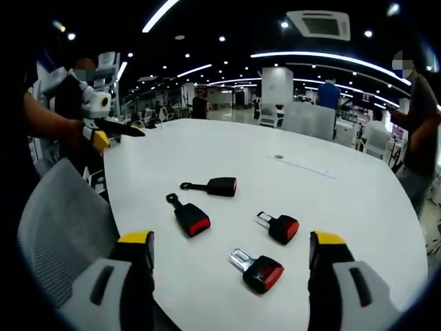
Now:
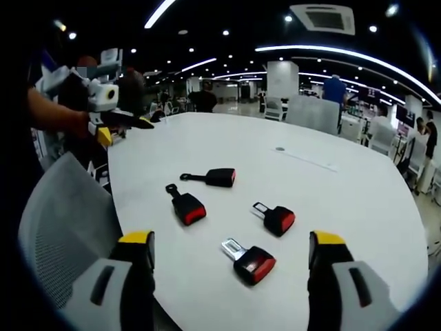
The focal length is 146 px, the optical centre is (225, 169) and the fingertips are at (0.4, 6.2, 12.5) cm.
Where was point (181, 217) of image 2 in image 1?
[185, 228]
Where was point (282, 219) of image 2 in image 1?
[287, 228]
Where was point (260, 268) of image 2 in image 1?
[269, 277]
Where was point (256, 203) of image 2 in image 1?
[260, 212]
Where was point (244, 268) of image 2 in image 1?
[255, 278]
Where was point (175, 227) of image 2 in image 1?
[178, 237]
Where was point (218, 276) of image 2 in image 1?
[226, 286]
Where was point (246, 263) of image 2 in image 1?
[256, 273]
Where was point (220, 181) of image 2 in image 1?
[222, 190]
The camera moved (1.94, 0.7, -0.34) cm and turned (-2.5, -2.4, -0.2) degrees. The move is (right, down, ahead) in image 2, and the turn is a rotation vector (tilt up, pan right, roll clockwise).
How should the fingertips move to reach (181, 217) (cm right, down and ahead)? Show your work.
In image 1: (185, 228)
Lens distortion: small
With the camera's turn undone = (185, 228) rotated by (2.5, 2.4, 0.2) degrees = (192, 220)
Parallax in x = 192 - 181 = 11 px
Pixels from centre = 192 - 225 = -33 px
Depth = (focal length * move right - pixels from centre * move ahead) / parallax = (146 * 1.94 - (-33) * (-0.34)) / 11 = (283.24 - 11.22) / 11 = 272.02 / 11 = 24.7 cm
Right of the camera ~ -8.0 cm
Down from the camera ~ 8.7 cm
From the fingertips = (right, down, depth) - fingertips = (-8.0, 8.7, 24.7) - (0.4, 6.2, 12.5) = (-8.4, 2.5, 12.2) cm
Between the fingers? no
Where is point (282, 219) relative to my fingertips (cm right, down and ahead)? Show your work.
In image 1: (287, 228)
Lens distortion: too large to triangulate
Depth by eye ~ 22.9 cm
Right of the camera ~ 10.0 cm
Down from the camera ~ 8.7 cm
From the fingertips = (right, down, depth) - fingertips = (10.0, 8.7, 22.9) - (0.4, 6.2, 12.5) = (9.6, 2.5, 10.4) cm
Between the fingers? no
